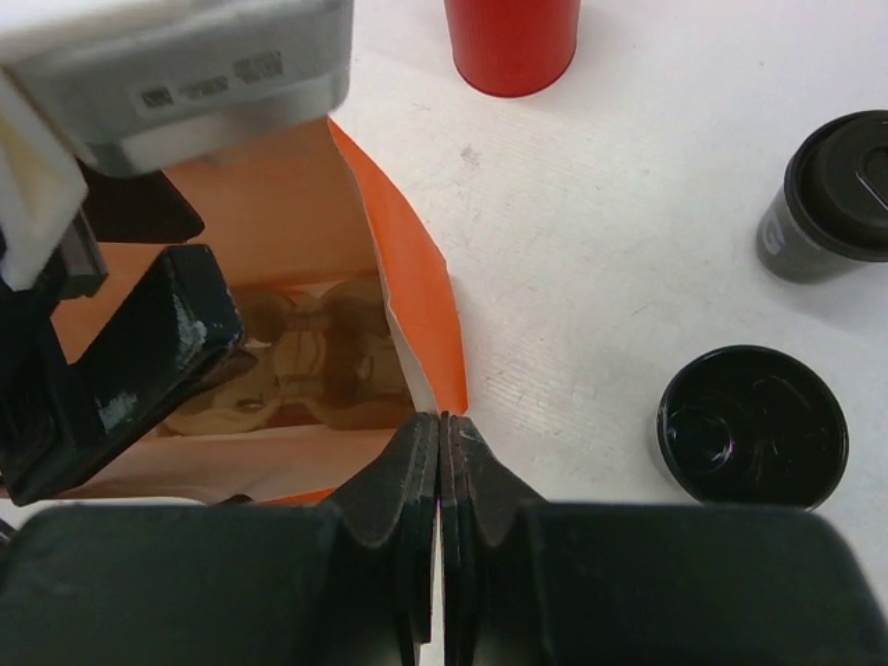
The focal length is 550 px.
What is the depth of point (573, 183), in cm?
43.1
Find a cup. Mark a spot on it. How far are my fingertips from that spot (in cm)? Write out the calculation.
Where the fingertips would meet: pixel (430, 400), depth: about 14.9 cm
Cup: pixel (751, 423), depth: about 33.7 cm
Forward = object depth - fingertip depth = 33.7 - 14.9 = 18.8 cm
Right of the fingertips: about 19.6 cm
Down from the fingertips: about 3.9 cm
Straight-line distance = sqrt(forward^2 + right^2 + down^2) = sqrt(18.8^2 + 19.6^2 + 3.9^2) = 27.4 cm
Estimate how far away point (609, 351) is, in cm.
39.5
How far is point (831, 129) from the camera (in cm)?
31.2
